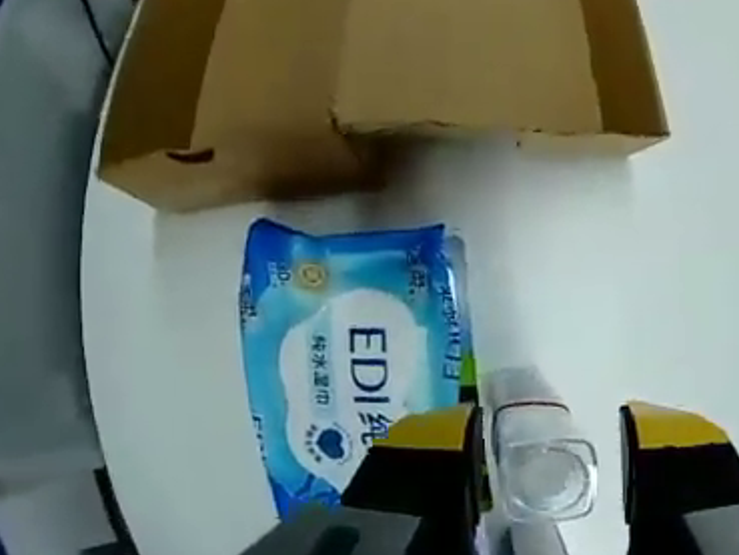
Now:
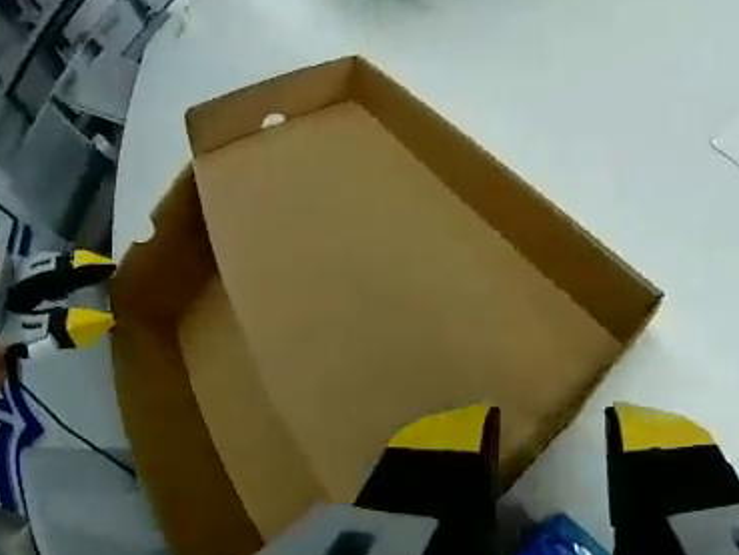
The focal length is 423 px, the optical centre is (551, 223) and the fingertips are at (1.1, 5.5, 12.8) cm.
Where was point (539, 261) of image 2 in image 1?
[599, 55]
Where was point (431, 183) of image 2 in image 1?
out of view
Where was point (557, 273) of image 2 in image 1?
[600, 68]
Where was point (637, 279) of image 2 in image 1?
[663, 111]
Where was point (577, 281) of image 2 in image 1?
[616, 85]
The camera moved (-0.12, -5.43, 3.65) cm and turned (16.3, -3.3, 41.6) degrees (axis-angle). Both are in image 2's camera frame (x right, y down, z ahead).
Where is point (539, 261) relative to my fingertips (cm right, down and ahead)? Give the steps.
Match in image 1: (599, 55)
Lens distortion: too large to triangulate
Estimated depth ~ 22.8 cm
Right of the camera = (x - centre x) * depth / focal length = (539 - 551) * 22.8 / 423 = -0.6 cm
Down from the camera = (y - centre y) * depth / focal length = (261 - 223) * 22.8 / 423 = 2.0 cm
Offset = (right, down, depth) - fingertips = (-0.6, 2.0, 22.8) - (1.1, 5.5, 12.8) = (-1.7, -3.5, 10.0) cm
Would the fingertips close on that exact spot? no
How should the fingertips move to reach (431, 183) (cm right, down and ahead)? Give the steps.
Match in image 1: out of view, so can't triangulate
Estimated depth ~ 26.3 cm
Right of the camera ~ -7.7 cm
Down from the camera ~ -2.6 cm
Offset = (right, down, depth) - fingertips = (-7.7, -2.6, 26.3) - (1.1, 5.5, 12.8) = (-8.8, -8.1, 13.5) cm
Would the fingertips close on that exact spot? no
